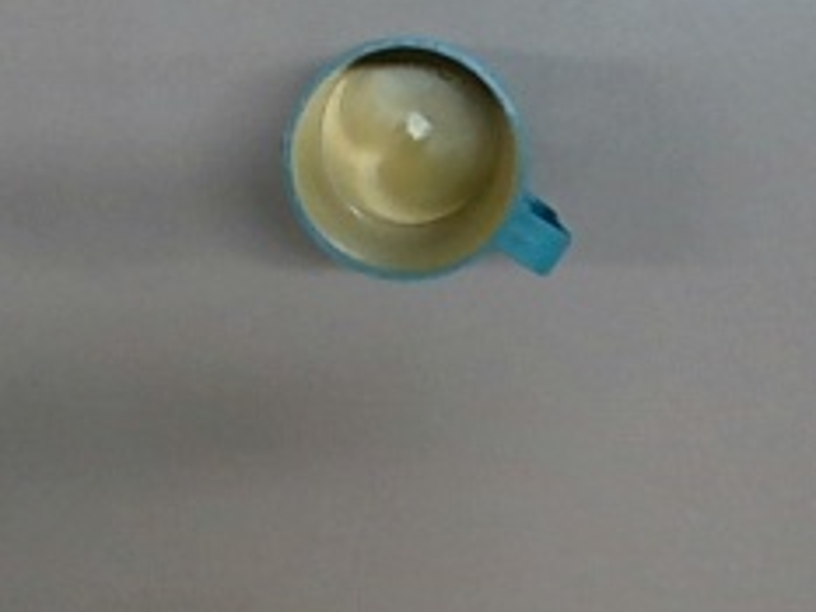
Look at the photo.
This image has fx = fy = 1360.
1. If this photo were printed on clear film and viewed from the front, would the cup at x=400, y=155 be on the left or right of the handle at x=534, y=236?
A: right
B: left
B: left
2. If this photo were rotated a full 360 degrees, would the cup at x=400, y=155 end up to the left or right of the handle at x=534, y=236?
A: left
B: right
A: left
